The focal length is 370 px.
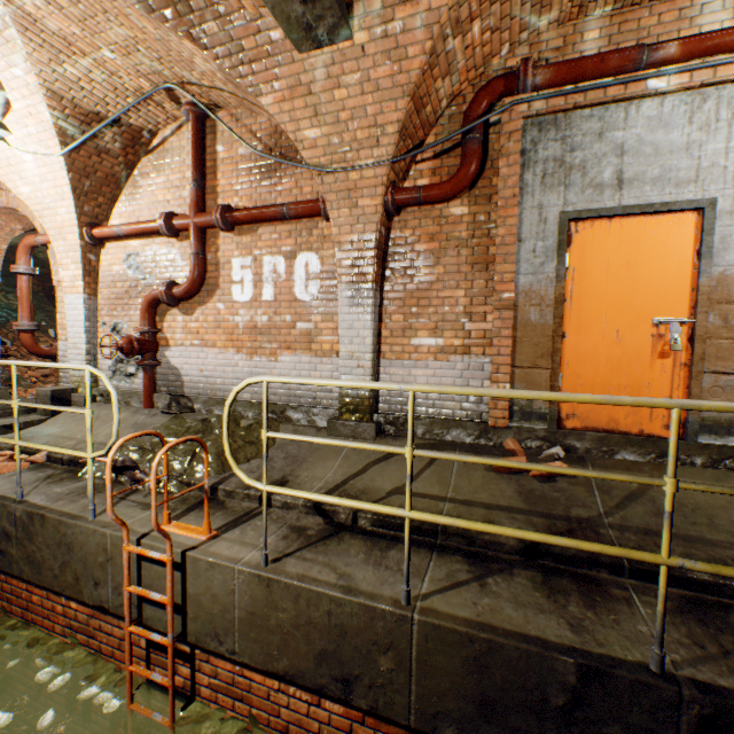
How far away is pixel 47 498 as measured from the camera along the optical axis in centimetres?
353

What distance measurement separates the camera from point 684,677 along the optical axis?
5.72 feet

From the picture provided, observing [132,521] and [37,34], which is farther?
[37,34]

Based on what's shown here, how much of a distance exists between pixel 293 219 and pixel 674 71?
4065 mm

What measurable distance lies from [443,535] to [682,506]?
6.71 feet

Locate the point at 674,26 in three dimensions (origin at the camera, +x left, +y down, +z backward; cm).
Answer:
(-283, -313, -338)

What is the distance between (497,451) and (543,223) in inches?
94.8

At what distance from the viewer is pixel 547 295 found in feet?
12.4

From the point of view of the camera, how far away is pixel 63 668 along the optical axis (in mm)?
3062

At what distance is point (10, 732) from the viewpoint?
3729 mm

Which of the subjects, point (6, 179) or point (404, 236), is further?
point (6, 179)

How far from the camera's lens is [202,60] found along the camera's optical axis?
3949 millimetres

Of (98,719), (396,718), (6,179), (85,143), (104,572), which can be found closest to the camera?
(396,718)

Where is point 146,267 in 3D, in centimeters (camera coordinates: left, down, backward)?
(347, -156, -577)

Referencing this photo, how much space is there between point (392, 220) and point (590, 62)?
90.7 inches

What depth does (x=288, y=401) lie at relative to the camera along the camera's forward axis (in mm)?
5008

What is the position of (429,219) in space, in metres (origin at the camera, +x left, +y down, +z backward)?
(-0.72, -1.70, -4.23)

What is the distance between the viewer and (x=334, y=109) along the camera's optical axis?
12.4 feet

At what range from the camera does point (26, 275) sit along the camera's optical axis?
6605 mm

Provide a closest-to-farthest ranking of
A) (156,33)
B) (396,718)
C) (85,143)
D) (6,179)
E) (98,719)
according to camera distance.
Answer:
(396,718)
(98,719)
(156,33)
(85,143)
(6,179)

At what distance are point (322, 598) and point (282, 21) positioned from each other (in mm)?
4519

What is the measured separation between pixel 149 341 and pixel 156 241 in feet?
5.07
